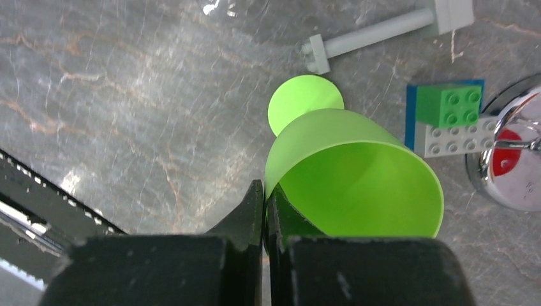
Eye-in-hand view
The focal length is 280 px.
<question>What depth does the camera see the point at (237, 72) at? (Unit: inches) Return JSON.</question>
<answer>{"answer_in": 10.4}</answer>
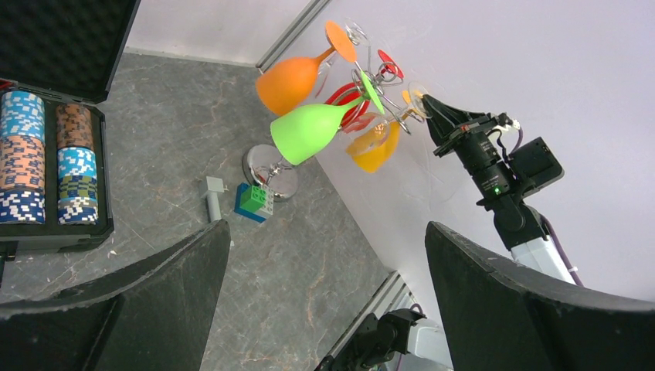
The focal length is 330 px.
<question>What depth does the camera see the point at (25, 286) at? (Unit: inches) Return JSON.</question>
<answer>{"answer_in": 14.7}</answer>
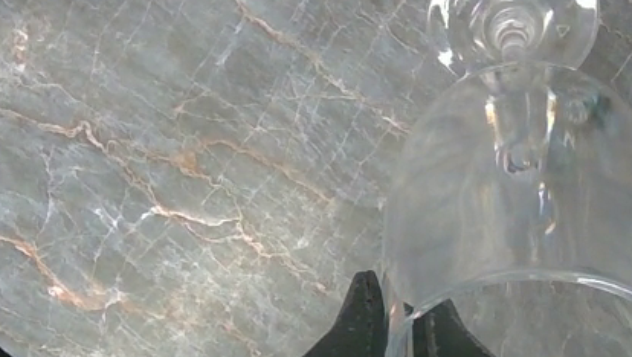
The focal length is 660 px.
<question>What depth does the camera see the point at (154, 197) at? (Unit: inches) Return JSON.</question>
<answer>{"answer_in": 12.5}</answer>
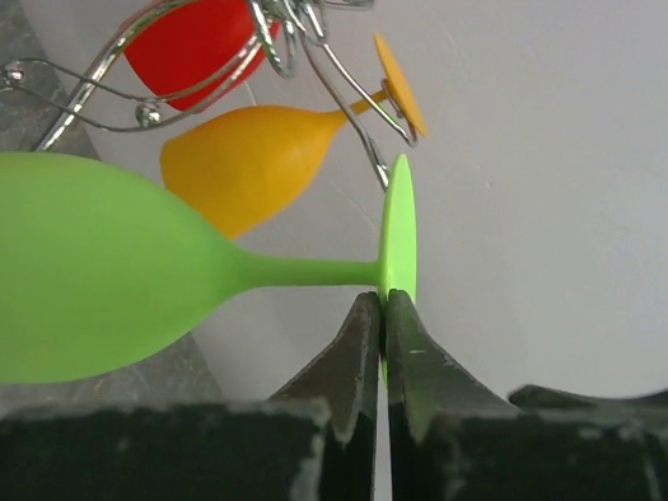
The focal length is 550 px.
<question>What depth does the camera see the point at (428, 90) at? (Unit: inches) Return JSON.</question>
<answer>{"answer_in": 21.0}</answer>
